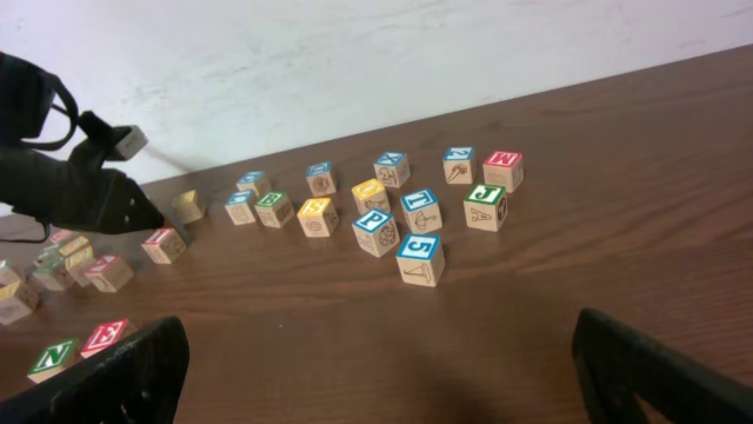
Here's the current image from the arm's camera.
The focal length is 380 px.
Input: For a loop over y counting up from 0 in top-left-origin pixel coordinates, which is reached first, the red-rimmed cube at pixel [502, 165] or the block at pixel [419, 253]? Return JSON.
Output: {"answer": "the red-rimmed cube"}
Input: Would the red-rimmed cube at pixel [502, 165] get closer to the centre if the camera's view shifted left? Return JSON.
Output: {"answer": "no"}
